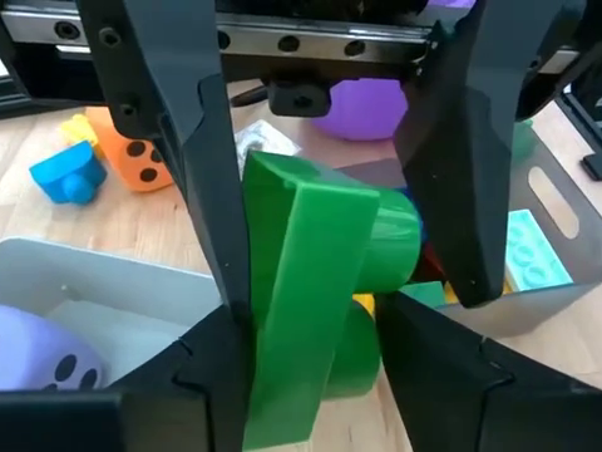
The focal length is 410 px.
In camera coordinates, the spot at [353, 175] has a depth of 323 millimetres.
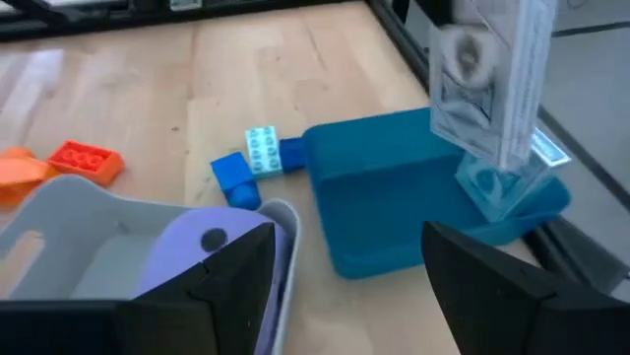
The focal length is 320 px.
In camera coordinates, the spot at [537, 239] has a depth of 272 millimetres.
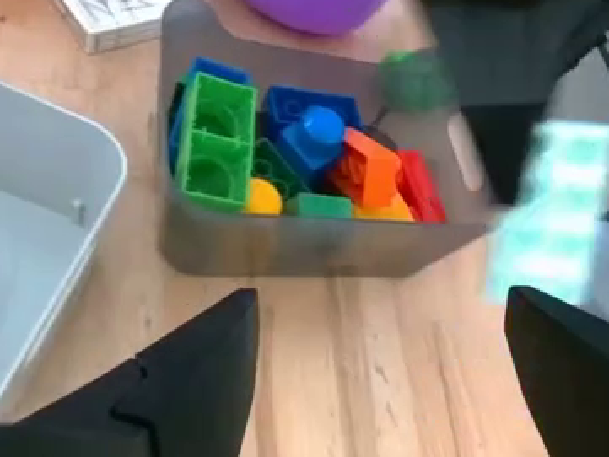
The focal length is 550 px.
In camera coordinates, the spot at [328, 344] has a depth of 319 millimetres.
